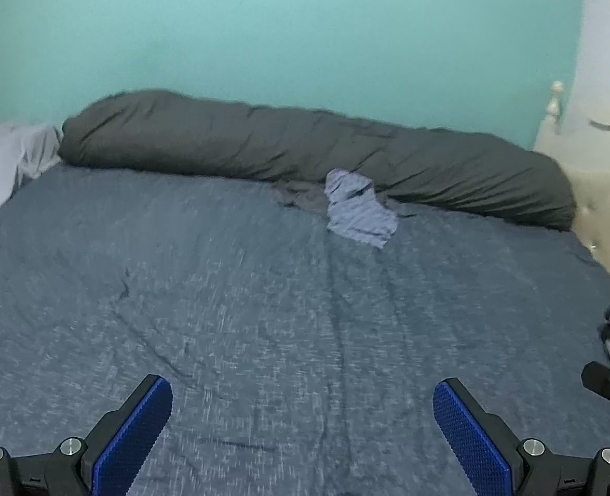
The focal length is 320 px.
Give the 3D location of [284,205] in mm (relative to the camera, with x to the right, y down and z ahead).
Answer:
(-50, -102, 760)

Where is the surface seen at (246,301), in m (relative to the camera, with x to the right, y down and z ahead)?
(-0.090, 0.082, 0.481)

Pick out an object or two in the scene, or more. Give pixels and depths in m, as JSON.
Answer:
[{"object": "long dark grey bolster", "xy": [315, 146], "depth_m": 0.852}, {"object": "blue bedsheet", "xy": [248, 303], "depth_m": 0.479}, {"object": "light blue garment", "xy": [360, 211], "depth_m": 0.750}, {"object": "darker grey garment", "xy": [301, 195], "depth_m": 0.799}]

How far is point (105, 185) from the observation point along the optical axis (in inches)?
29.31

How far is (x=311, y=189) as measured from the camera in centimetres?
82.0

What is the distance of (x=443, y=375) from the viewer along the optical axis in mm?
402

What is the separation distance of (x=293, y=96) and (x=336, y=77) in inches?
6.49

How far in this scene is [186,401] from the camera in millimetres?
324

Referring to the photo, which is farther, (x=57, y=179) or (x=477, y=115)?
(x=477, y=115)

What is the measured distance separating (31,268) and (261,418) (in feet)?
1.74

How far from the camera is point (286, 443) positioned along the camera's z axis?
0.30 metres

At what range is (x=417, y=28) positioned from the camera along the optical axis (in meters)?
0.88

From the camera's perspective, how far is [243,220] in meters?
0.68

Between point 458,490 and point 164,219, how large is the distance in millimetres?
706

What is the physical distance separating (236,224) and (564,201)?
40.40 inches

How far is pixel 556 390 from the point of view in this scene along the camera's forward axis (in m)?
0.38

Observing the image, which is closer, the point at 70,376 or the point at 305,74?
the point at 70,376

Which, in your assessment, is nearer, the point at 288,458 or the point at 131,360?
the point at 288,458
